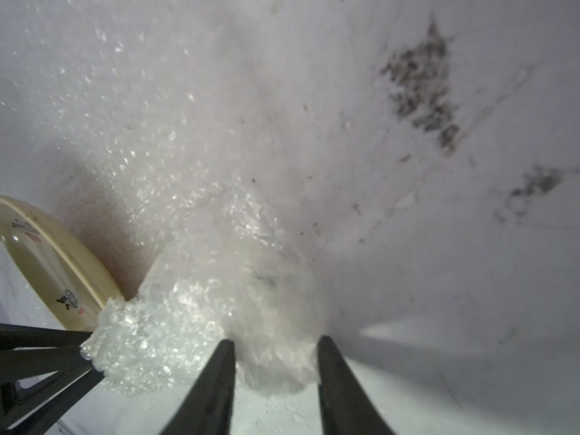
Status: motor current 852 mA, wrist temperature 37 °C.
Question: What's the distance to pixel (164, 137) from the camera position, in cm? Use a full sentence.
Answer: The camera's distance to pixel (164, 137) comes out to 11.0 centimeters.

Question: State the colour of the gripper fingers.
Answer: The gripper fingers are black.

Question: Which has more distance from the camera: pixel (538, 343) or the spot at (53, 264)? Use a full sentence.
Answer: Of the two, the spot at (53, 264) and pixel (538, 343), the farther is the spot at (53, 264).

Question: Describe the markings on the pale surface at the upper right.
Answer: Dark, blotchy stains

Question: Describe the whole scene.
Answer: A crumpled piece of clear plastic, which looks like bubble wrap, lies on a pale, stained surface near black gripper fingers. Part of a cream or yellowish dish-like object with small printed designs is visible at the left edge.

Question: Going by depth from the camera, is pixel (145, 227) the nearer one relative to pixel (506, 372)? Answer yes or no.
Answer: no

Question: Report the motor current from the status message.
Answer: 852 mA

